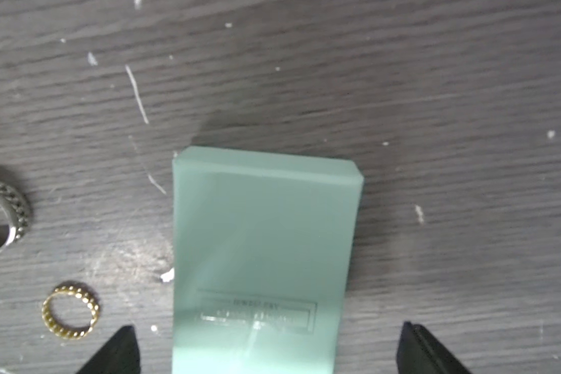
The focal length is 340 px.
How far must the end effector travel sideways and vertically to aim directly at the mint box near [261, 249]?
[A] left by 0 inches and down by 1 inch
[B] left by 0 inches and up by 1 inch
B
